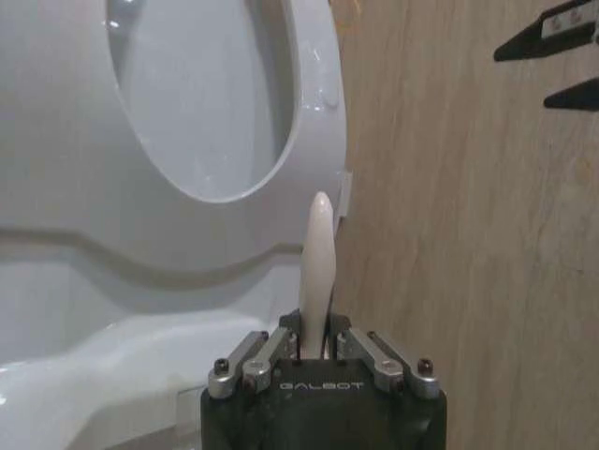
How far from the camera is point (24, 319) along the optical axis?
23.8cm

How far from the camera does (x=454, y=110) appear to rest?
629 mm

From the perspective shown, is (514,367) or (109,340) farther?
(514,367)

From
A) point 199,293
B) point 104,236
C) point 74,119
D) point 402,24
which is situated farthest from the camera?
point 402,24

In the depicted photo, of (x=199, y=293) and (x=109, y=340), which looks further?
(x=199, y=293)

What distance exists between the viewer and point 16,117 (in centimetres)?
19.6

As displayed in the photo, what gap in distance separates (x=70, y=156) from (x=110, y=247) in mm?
69

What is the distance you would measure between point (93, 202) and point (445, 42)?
0.69 m

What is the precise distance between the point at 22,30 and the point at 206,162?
18.5 centimetres

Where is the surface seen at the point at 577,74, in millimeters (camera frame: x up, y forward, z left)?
(184, 484, -450)

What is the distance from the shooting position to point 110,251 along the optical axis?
26.6 centimetres

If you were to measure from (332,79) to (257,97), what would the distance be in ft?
0.33

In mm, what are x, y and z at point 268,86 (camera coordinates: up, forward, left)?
(143, 414, 44)

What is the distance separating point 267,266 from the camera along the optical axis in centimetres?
39.1

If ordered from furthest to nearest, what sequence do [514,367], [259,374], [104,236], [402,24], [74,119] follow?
[402,24] → [514,367] → [104,236] → [74,119] → [259,374]

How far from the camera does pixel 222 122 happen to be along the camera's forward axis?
0.38 m

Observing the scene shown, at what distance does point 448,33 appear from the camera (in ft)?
2.12

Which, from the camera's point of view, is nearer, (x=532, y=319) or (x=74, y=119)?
(x=74, y=119)

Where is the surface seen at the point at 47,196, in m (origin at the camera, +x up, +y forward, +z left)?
(0.016, 0.221, 0.185)

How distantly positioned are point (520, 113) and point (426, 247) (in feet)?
0.83

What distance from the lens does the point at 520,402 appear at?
515 mm

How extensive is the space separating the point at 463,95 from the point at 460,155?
0.09 m

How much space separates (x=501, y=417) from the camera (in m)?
0.54
